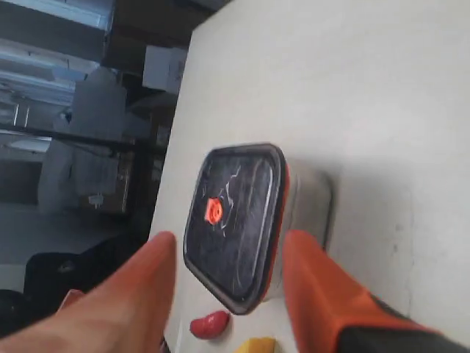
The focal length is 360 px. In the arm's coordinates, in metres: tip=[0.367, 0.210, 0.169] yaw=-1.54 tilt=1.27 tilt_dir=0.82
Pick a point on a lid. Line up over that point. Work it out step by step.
Lid: pixel (242, 183)
Going straight down, the gripper lands: right of the image
Offset right in the image ≈ -0.204 m
Offset up in the image ≈ 0.102 m
Image right, in the arm's axes = (cos(yaw), sin(yaw)) = (cos(-1.54), sin(-1.54)) = (0.031, -1.000)
Image up, in the arm's axes = (-sin(yaw), cos(yaw)) = (1.000, 0.031)
Move = offset right × image right + offset up × image up = -0.204 × (0.031, -1.000) + 0.102 × (1.000, 0.031) = (0.096, 0.207) m
Goal = tip + move = (0.367, 0.210) + (0.096, 0.207) = (0.463, 0.417) m
Distance to move = √(0.096² + 0.207²) = 0.228 m
Lined up to begin with (within 0.02 m)? 0.228 ≥ 0.02, so no
